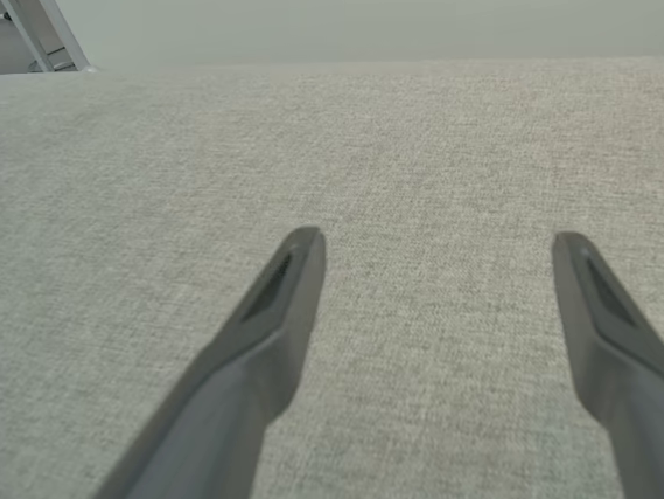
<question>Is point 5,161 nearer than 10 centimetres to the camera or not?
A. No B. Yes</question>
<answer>A. No</answer>
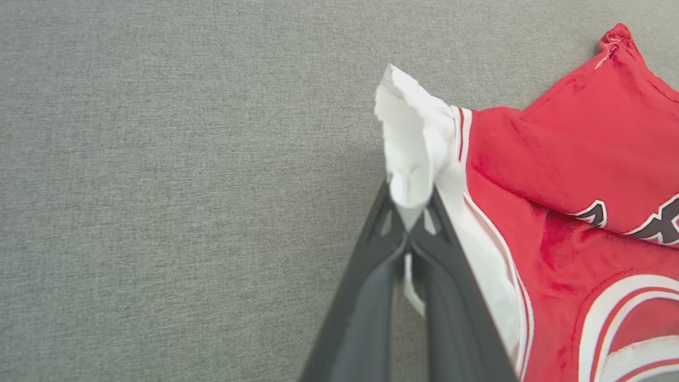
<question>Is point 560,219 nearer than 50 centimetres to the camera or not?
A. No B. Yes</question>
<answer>B. Yes</answer>
